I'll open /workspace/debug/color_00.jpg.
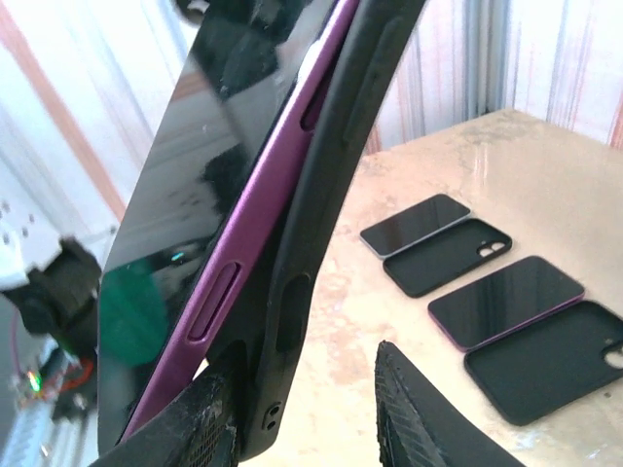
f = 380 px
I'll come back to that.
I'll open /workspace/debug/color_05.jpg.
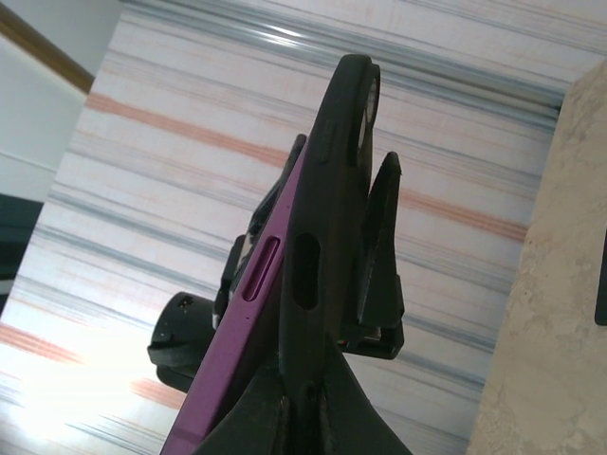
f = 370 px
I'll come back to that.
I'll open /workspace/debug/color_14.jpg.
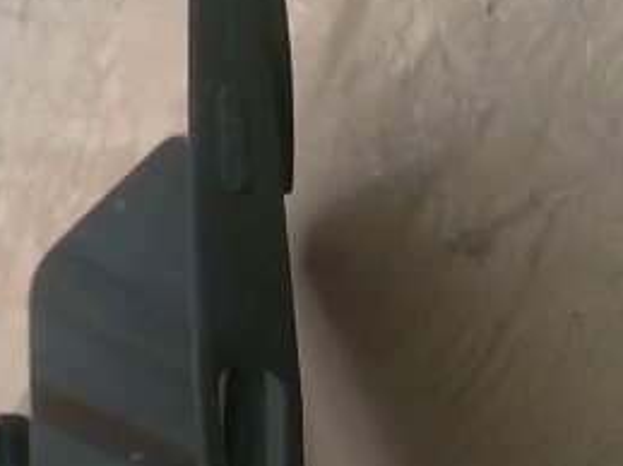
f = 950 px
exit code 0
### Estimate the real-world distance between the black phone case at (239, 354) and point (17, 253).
265 millimeters

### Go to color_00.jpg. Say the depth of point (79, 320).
431 millimeters

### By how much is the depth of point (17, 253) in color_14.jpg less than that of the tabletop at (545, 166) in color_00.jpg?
250 millimeters

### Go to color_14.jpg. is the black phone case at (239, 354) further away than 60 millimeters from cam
Yes

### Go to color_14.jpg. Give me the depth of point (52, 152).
322 millimeters

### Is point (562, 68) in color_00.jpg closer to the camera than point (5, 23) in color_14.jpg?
No

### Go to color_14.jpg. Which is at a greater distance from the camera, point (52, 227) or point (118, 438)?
Point (52, 227)

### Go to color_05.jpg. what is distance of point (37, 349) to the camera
759 millimeters

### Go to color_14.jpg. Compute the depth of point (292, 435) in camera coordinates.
84 millimeters

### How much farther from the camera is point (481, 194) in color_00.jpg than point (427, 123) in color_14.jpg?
395 millimeters

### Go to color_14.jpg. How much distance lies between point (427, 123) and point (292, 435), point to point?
95 millimeters

